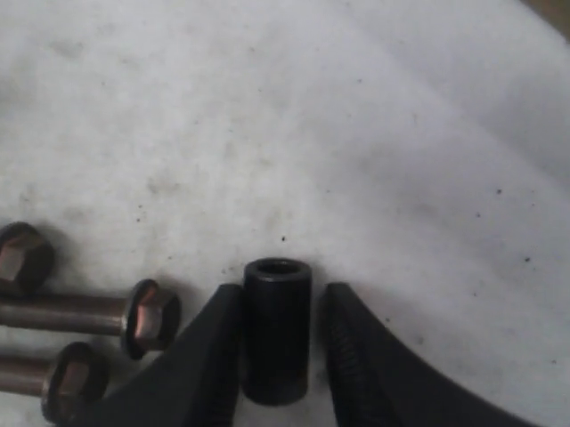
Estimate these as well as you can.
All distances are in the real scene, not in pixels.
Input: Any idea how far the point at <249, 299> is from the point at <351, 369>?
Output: 3.1 cm
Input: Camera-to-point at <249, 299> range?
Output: 10.9 cm
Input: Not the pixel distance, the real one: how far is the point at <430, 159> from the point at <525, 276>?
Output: 4.3 cm
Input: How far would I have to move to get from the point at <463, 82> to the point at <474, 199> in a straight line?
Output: 3.2 cm
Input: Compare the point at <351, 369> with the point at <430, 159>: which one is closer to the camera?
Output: The point at <351, 369>
